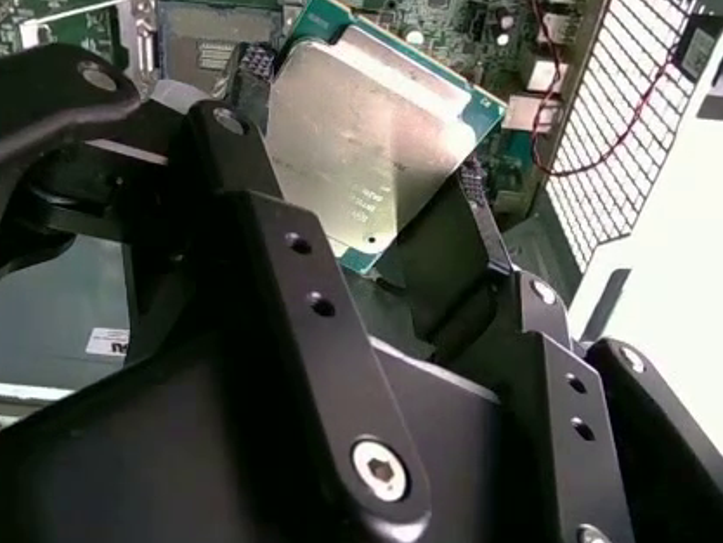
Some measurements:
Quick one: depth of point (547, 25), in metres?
0.315 m.
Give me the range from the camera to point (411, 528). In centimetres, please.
6.4 cm.
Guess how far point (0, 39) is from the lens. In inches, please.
12.7 in.
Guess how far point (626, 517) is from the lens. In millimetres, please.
84 mm.
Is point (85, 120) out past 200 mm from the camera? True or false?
False.
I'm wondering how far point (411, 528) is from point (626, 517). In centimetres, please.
3.4 cm.
